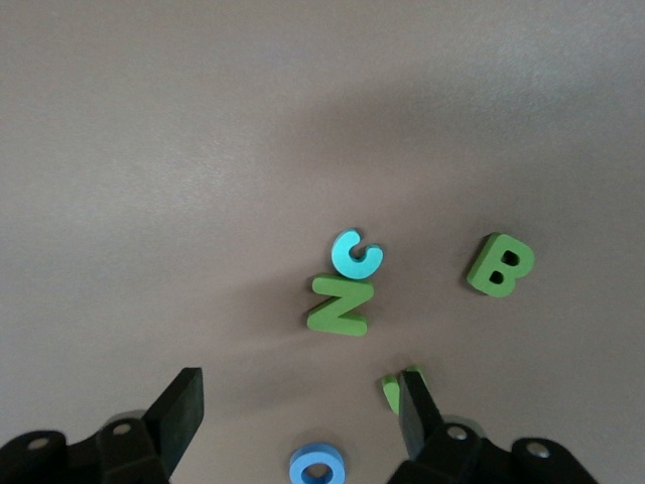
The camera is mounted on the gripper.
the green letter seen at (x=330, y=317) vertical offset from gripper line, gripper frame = 21 mm up
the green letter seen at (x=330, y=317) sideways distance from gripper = 13 mm to the right
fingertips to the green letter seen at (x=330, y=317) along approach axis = 43 mm
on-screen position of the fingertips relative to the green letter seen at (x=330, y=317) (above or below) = below
